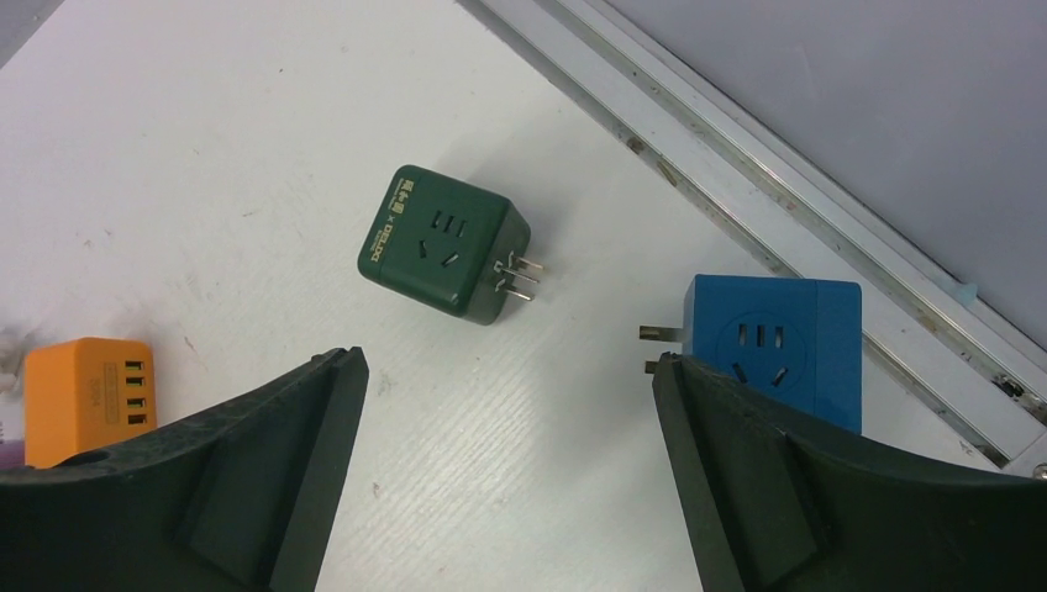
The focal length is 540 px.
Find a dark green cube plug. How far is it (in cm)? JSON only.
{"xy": [448, 237], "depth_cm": 23.2}
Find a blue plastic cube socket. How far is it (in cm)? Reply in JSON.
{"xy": [772, 327], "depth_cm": 19.6}
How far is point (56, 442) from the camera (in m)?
0.27
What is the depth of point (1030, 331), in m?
0.25
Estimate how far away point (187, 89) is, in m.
0.35
